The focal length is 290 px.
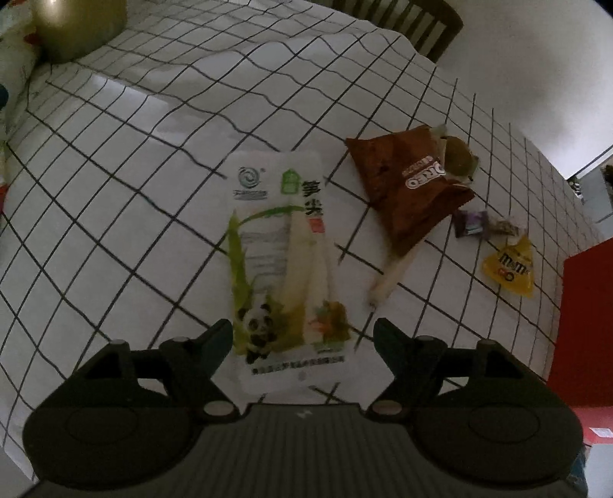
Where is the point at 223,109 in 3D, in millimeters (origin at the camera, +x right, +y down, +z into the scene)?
(-71, -129, 224)

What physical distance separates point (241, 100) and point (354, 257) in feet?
0.573

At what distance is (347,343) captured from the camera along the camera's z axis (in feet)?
0.586

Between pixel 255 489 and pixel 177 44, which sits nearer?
pixel 255 489

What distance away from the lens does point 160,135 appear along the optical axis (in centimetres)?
20.2

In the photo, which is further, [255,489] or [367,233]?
[367,233]

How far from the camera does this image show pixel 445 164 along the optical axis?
0.794 feet

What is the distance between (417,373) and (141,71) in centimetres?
34.4

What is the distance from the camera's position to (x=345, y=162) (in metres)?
0.231

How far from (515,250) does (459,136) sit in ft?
0.528

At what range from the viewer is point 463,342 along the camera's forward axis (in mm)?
200

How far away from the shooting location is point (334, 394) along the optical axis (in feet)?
0.555

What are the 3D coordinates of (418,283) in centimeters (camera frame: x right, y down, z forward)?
(8.9, 2.2, 20.9)

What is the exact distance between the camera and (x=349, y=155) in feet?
0.770

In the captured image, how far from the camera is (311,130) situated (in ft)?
0.775

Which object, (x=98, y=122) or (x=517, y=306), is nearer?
(x=98, y=122)

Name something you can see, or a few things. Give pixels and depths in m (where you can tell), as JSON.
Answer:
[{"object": "purple candy", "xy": [471, 224], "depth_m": 0.229}, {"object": "gold pot", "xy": [77, 27]}, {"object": "pale stick", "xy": [390, 276], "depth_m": 0.199}, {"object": "brown Oreo bag", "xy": [410, 184], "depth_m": 0.192}, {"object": "round brown snack", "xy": [458, 159], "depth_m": 0.240}]

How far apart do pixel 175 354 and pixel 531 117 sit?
125.1 centimetres
